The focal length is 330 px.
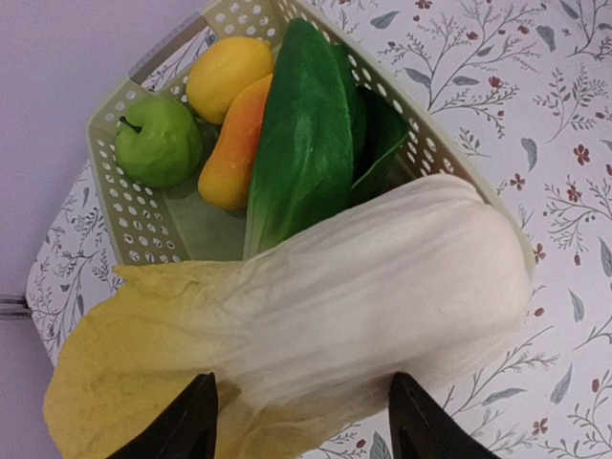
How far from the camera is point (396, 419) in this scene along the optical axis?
0.278 ft

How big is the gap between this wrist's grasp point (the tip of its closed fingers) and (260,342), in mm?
21

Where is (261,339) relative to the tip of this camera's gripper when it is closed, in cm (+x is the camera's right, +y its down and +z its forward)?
(-1.3, -1.7, 0.0)

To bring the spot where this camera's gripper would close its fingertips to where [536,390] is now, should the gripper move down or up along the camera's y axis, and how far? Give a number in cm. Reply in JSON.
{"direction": "down", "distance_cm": 6.8}

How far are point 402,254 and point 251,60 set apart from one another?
210 mm

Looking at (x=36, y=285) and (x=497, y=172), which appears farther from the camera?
(x=36, y=285)

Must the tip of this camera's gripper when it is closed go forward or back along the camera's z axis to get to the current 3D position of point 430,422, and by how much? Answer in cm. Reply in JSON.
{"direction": "back", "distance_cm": 3.0}

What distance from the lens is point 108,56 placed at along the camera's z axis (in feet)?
1.015

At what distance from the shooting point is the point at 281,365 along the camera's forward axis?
3.57 inches

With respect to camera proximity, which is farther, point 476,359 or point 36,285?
point 36,285

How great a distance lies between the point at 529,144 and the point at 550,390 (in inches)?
7.35

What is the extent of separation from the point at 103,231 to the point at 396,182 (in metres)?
0.311

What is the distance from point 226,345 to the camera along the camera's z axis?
0.097 meters

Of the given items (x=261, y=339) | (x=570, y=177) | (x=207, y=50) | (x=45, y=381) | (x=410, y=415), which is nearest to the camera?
(x=410, y=415)

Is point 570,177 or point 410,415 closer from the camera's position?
point 410,415

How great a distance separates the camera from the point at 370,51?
260 mm

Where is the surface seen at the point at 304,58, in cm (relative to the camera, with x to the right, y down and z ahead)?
(0.1, -8.6, 15.4)

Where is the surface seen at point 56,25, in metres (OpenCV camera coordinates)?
(-0.264, -0.215, 0.235)

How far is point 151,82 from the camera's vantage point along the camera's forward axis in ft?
0.821

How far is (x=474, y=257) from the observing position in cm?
8.0

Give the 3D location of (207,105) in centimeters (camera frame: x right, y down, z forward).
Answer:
(-7.6, -9.6, 24.3)

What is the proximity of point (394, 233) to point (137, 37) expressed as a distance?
15.75 inches

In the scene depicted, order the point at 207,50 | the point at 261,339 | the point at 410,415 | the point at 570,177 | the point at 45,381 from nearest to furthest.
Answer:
1. the point at 410,415
2. the point at 261,339
3. the point at 570,177
4. the point at 207,50
5. the point at 45,381

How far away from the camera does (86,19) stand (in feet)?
0.844

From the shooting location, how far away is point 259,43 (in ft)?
0.782

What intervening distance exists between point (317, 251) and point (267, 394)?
0.048 metres

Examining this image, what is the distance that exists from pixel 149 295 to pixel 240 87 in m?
0.178
